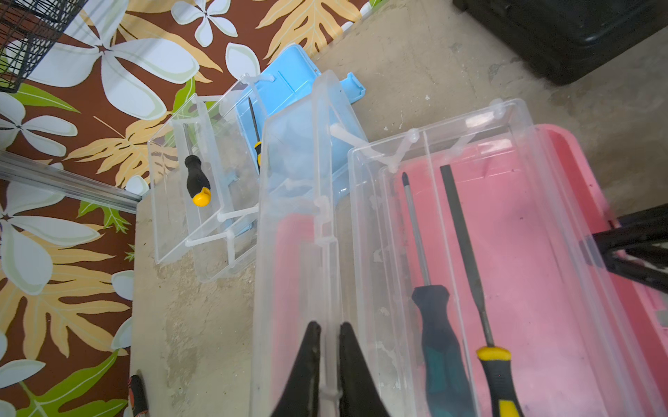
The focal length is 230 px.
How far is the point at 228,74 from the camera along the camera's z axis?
1.629ft

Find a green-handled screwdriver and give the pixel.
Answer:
(439, 342)

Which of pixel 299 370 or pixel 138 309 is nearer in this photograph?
pixel 299 370

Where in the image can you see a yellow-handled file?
(494,378)

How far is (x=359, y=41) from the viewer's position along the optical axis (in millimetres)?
460

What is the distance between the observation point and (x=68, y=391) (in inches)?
16.28

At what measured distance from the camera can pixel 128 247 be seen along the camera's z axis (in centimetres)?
61.3

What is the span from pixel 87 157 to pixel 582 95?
34.92 inches

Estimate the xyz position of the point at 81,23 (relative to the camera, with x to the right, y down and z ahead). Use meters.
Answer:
(-0.388, -0.265, 0.362)

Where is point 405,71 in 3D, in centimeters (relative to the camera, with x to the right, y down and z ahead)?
(12.5, -21.1, 39.1)

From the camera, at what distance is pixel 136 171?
0.608 metres

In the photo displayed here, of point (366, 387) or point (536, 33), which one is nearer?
point (366, 387)

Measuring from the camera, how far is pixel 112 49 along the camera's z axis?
39.9 cm

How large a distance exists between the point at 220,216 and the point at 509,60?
0.432 metres

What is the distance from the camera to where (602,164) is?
0.244m

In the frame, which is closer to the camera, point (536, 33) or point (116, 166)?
point (536, 33)

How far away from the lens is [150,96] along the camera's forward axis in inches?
18.76

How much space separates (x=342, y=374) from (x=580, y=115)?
1.211 ft

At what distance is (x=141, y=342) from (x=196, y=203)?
1.200 feet
